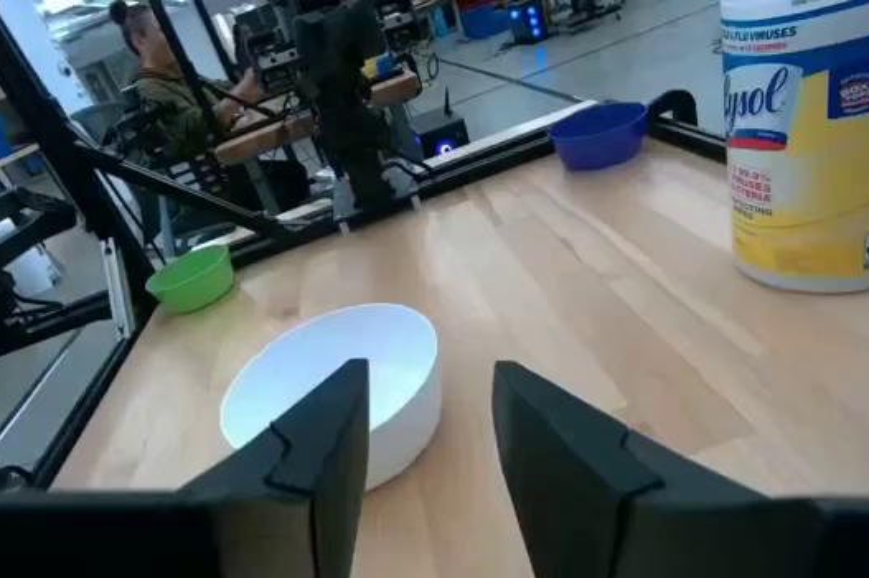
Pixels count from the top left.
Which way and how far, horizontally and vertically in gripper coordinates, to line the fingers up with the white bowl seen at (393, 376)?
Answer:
0.5 cm left, 14.5 cm down
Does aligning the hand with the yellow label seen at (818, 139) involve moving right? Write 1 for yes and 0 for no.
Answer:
1
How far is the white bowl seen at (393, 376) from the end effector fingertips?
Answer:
30.1 cm
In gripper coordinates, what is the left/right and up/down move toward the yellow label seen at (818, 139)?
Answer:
23.9 cm right, 3.3 cm up
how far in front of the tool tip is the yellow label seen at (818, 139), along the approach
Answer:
22.3 cm
